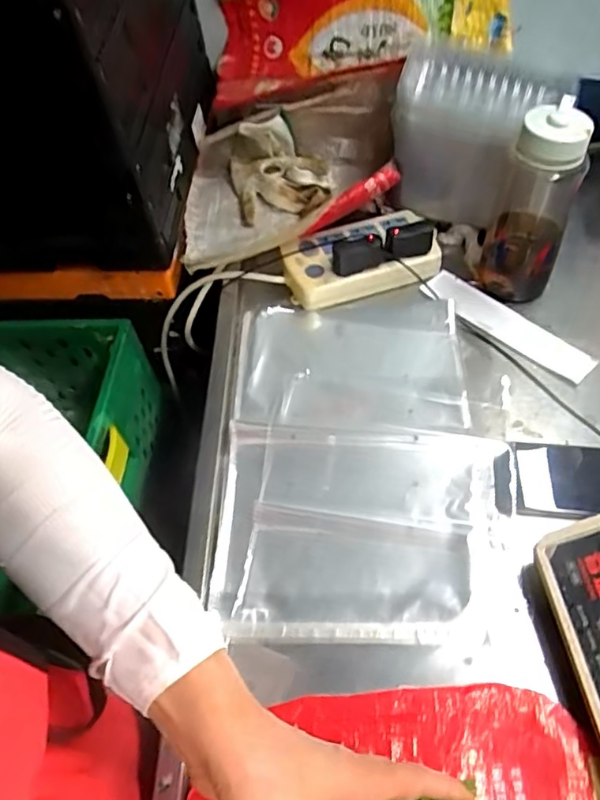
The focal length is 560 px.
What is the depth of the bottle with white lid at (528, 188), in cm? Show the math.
Edges: (572, 96), (503, 302)
True span: about 23.3 cm
Apparent span = sqrt((572 - 503)^2 + (302 - 96)^2) = 217 px
Depth = focal length * true span / apparent span = 560 * 23.3 / 217 = 60.1 cm
